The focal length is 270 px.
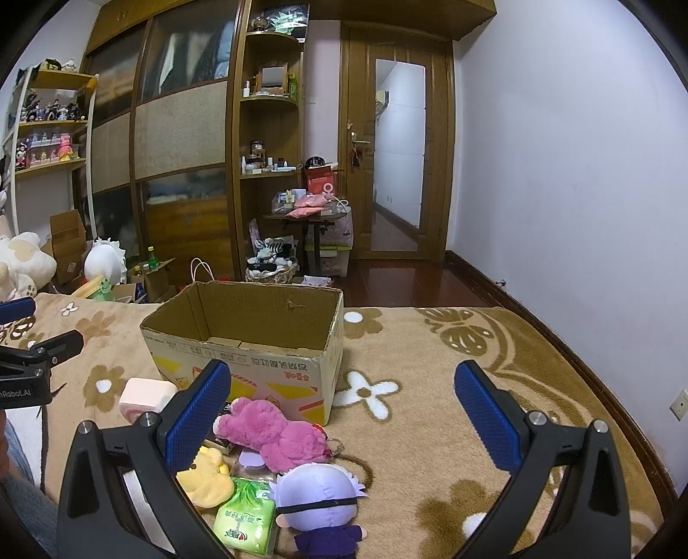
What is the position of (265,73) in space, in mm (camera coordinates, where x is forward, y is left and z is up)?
(1160, 461, 1271)

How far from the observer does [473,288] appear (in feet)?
5.73

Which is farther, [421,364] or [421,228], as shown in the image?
[421,228]

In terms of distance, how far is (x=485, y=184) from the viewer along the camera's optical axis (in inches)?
61.10

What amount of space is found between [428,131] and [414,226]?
804 millimetres

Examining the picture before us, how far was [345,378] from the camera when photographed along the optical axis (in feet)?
1.17

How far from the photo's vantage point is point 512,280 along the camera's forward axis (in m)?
1.36

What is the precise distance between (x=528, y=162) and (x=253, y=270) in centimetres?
162.1

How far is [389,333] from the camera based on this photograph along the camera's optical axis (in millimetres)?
451

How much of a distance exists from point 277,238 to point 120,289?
3.247ft

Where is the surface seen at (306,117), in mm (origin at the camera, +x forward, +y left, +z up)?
(1631, 265, 1220)

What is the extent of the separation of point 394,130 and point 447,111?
19.52 inches

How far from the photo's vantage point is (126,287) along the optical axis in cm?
89.3

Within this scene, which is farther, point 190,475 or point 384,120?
point 384,120

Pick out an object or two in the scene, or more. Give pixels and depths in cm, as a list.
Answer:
- cardboard box (257, 369): 24.8 cm

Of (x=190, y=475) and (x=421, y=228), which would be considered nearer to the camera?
(x=190, y=475)

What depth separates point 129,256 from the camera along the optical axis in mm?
1414

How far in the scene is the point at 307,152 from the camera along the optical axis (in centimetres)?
173.7
